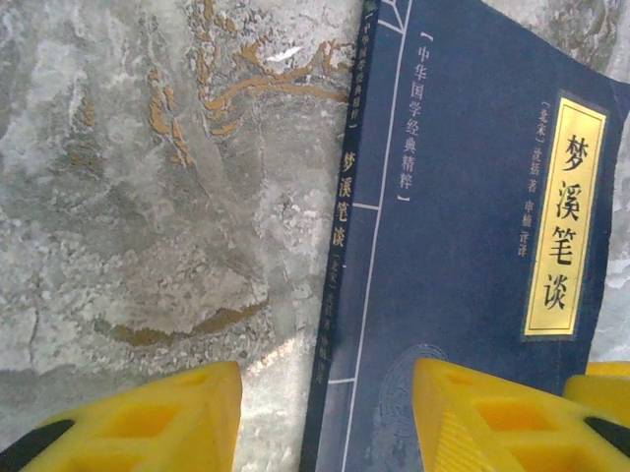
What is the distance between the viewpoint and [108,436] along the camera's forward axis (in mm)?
61

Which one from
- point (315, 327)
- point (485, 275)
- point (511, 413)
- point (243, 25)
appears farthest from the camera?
point (485, 275)

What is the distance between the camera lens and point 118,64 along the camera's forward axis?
3.10 inches

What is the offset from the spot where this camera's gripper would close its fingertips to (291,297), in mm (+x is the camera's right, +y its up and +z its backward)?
(-9, 18, -13)

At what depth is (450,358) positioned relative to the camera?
13.0 cm

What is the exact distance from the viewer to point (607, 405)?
113mm

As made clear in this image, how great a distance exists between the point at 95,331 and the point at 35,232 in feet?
0.078

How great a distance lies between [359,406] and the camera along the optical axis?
0.370ft

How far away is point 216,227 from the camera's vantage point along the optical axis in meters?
0.093

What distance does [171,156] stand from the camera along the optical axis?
86 millimetres

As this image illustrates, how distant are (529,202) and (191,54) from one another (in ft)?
0.401

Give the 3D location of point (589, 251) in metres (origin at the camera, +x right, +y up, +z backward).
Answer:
(0.114, -0.006, -0.162)

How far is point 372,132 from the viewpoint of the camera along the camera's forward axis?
10.4 centimetres

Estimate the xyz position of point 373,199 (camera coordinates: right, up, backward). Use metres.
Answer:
(0.015, 0.010, -0.107)

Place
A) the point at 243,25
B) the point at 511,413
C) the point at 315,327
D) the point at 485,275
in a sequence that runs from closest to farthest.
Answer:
1. the point at 511,413
2. the point at 243,25
3. the point at 315,327
4. the point at 485,275

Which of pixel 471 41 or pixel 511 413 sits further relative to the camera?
pixel 471 41

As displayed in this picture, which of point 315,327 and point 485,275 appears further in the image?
point 485,275

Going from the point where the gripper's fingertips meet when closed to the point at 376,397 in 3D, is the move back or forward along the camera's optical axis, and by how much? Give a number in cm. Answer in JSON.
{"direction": "forward", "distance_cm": 2.3}

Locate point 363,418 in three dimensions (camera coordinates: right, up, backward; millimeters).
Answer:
(13, -54, -114)

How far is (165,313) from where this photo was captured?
89mm

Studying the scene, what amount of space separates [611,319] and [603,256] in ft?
0.236

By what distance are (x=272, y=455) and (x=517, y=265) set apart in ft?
0.347

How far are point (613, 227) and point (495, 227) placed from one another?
12.0 cm

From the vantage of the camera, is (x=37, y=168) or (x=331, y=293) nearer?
(x=37, y=168)

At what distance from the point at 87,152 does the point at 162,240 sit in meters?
0.023

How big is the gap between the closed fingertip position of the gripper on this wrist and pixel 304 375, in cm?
2.0

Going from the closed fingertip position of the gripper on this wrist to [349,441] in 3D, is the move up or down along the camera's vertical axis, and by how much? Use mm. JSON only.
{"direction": "down", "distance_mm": 25}
